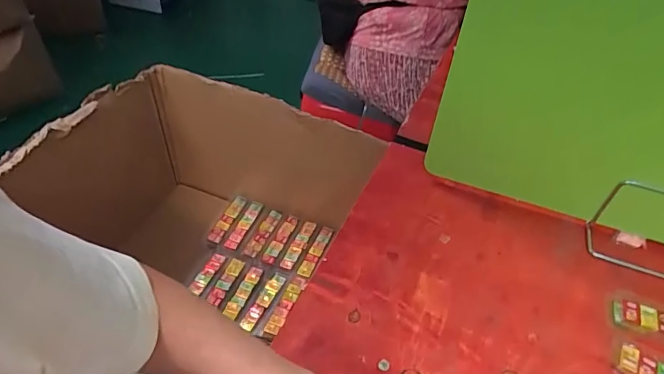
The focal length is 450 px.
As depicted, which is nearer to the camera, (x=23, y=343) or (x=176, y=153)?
(x=23, y=343)

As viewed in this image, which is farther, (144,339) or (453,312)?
(453,312)

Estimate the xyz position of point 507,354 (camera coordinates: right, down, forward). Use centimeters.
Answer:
(17.3, 16.5, 43.2)

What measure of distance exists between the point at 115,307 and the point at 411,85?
881mm

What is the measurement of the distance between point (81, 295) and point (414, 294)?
312 mm

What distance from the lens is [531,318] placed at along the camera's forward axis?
0.46m

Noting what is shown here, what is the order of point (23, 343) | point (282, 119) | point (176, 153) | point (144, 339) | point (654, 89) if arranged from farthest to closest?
1. point (176, 153)
2. point (282, 119)
3. point (654, 89)
4. point (144, 339)
5. point (23, 343)

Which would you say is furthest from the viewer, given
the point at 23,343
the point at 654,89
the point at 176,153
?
the point at 176,153

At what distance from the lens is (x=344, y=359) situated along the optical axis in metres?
0.42

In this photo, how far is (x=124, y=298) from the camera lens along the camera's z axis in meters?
0.34

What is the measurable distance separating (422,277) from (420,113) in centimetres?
31.7

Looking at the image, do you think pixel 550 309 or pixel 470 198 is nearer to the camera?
pixel 550 309

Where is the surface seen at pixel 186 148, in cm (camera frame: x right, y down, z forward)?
(-30.8, -8.1, 98.2)

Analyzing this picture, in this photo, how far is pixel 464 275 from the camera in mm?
497

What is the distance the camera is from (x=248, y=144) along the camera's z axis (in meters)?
0.92

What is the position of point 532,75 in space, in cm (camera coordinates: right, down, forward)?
(28.6, -16.0, 63.1)

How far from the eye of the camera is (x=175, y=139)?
973 millimetres

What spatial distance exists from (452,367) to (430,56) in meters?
0.82

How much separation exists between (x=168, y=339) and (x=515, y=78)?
0.55 metres

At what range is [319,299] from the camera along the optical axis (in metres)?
0.47

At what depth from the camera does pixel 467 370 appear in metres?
0.42

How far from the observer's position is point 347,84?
1181mm

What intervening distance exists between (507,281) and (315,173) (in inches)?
18.74
